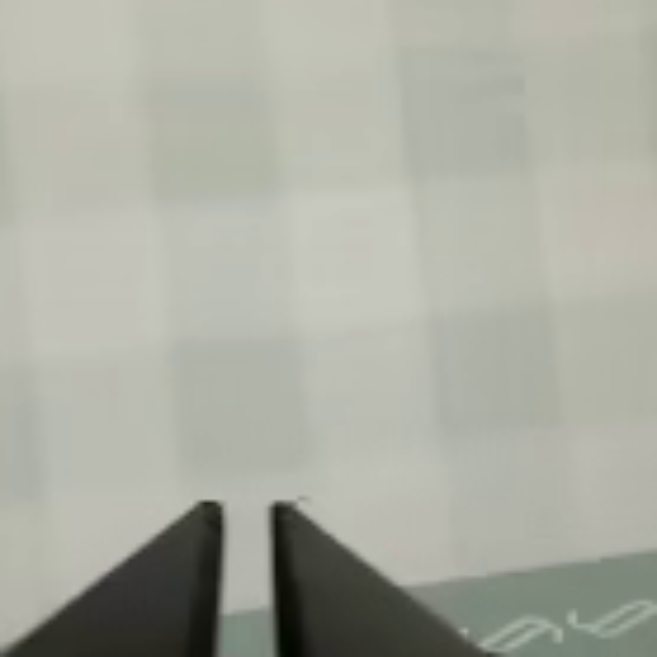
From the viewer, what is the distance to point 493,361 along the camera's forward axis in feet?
1.135

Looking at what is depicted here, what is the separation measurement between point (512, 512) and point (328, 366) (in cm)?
7.1

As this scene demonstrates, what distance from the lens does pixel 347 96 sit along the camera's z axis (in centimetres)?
34.2

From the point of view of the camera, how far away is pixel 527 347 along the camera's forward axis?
34.8 cm

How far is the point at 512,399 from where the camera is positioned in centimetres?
34.6

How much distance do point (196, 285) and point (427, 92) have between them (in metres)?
0.091

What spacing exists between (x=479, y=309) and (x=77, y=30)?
0.144 meters

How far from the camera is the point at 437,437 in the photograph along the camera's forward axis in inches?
13.43

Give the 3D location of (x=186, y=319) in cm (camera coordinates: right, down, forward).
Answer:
(-4.1, -0.3, 33.0)

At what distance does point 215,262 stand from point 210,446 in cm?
5.4

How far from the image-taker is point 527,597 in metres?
0.342

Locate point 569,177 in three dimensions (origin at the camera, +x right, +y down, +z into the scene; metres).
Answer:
(0.073, -0.046, 0.353)

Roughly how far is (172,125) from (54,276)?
0.056 metres

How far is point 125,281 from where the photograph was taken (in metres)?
0.328

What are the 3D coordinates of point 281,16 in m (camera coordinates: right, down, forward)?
(-0.014, -0.093, 0.340)

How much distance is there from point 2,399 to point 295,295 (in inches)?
3.55

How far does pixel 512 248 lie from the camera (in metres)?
0.349

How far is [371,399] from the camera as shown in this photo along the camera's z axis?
33.8 cm
